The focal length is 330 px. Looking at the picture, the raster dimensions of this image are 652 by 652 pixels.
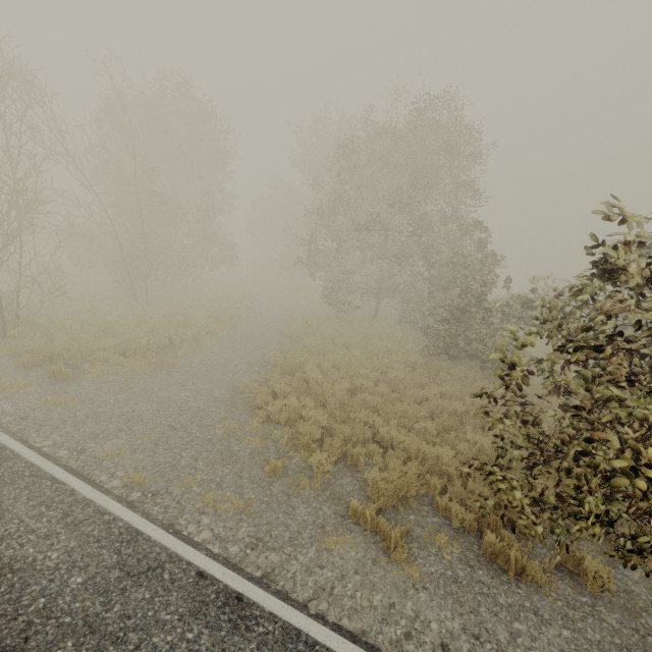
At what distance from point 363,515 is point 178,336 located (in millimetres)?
10780

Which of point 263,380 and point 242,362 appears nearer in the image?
point 263,380

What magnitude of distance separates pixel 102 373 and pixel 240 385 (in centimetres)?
393

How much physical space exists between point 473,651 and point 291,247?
2916cm

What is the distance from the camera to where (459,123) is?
50.4 feet

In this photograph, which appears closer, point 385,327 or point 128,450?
point 128,450

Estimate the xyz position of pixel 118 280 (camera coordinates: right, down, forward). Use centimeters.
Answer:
(-1240, -271, 1950)

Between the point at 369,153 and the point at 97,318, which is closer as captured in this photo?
the point at 97,318

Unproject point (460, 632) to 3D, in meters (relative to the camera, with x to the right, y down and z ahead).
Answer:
(1.63, 3.70, 3.94)

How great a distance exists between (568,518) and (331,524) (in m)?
3.26

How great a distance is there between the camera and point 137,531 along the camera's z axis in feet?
14.9

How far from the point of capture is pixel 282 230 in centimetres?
3045

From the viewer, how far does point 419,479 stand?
6008 mm

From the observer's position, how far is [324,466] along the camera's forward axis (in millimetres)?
6320

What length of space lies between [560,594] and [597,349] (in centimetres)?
402

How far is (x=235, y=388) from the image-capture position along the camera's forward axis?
10.0 metres

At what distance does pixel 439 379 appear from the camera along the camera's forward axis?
12375 mm

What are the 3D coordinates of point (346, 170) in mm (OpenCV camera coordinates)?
(1080, -8035, 16859)

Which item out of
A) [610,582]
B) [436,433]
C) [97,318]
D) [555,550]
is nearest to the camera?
[610,582]

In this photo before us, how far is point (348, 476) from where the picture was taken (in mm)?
6453

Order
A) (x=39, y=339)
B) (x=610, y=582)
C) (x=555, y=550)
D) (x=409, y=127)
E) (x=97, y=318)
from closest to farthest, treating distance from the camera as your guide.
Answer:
(x=610, y=582) < (x=555, y=550) < (x=39, y=339) < (x=97, y=318) < (x=409, y=127)

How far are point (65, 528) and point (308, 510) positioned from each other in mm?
3410

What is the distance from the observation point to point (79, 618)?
3.40m
